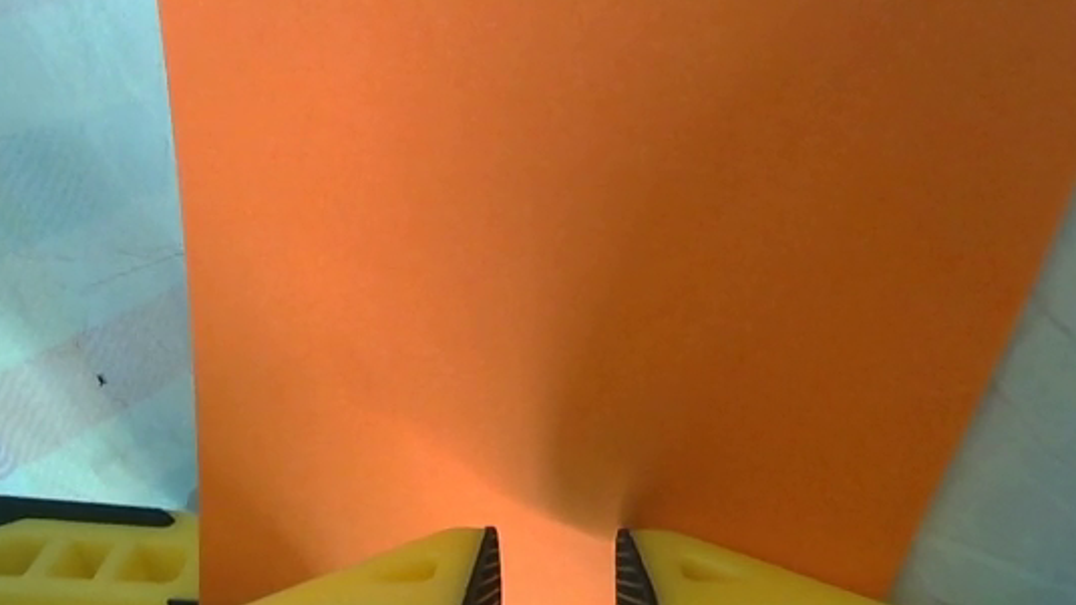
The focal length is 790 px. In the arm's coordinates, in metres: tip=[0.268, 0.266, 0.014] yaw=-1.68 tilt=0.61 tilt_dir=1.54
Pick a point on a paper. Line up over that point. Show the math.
Paper: at (618, 127)
Where the gripper would land: (583, 539)
Error right in the picture ≈ 0.004 m
Error up in the picture ≈ 0.053 m
Picture right, in the arm's axes = (cos(yaw), sin(yaw)) = (cos(-1.68), sin(-1.68)) = (-0.109, -0.994)
Picture up, in the arm's axes = (-sin(yaw), cos(yaw)) = (0.994, -0.109)
Move = error right * picture right + error up * picture up = 0.004 * (-0.109, -0.994) + 0.053 * (0.994, -0.109) = (0.052, -0.010) m
Target = tip + move = (0.268, 0.266) + (0.052, -0.010) = (0.320, 0.256) m
Distance to move = sqrt(0.052^2 + (-0.010)^2) = 0.053 m
Lined up already (within 0.02 m)? 0.053 >= 0.02, so no
